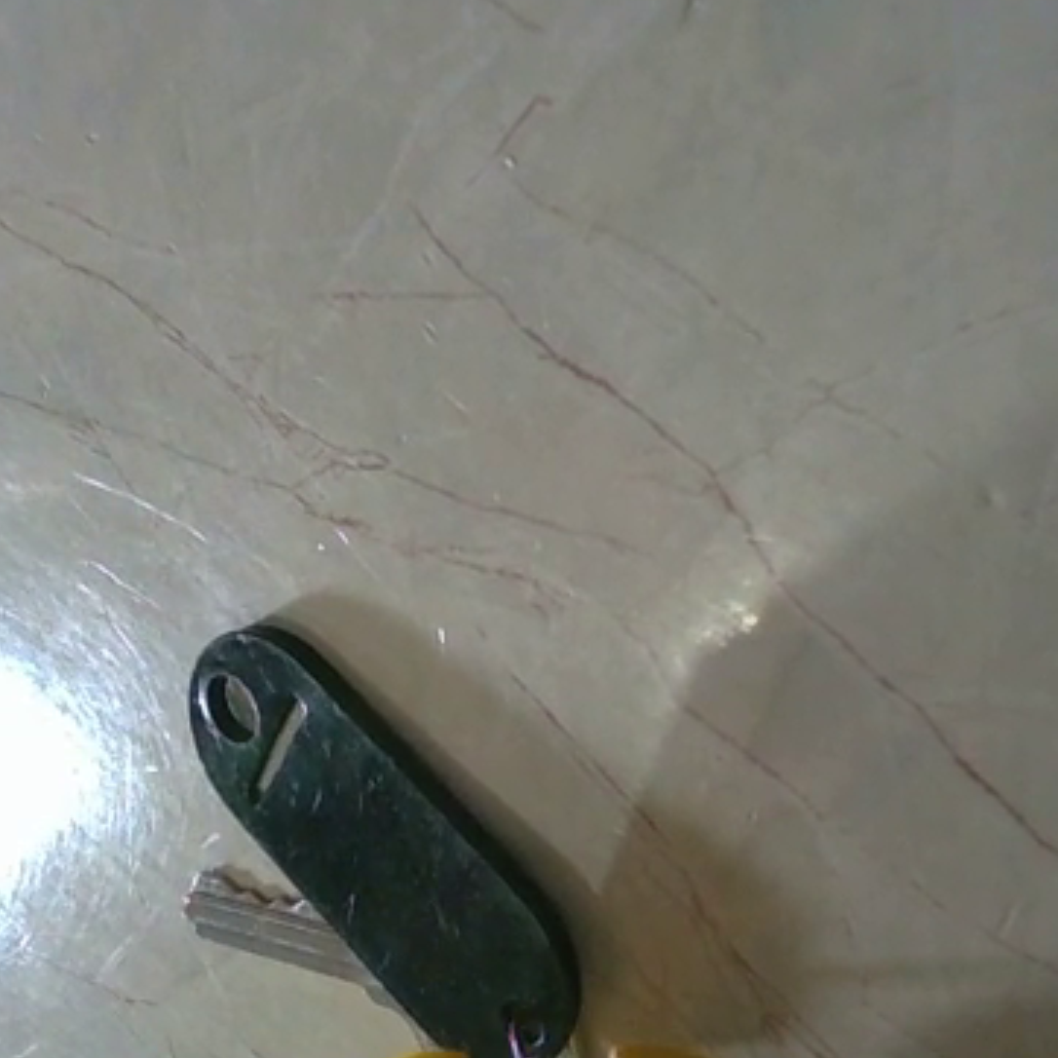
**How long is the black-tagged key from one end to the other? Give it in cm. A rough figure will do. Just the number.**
5

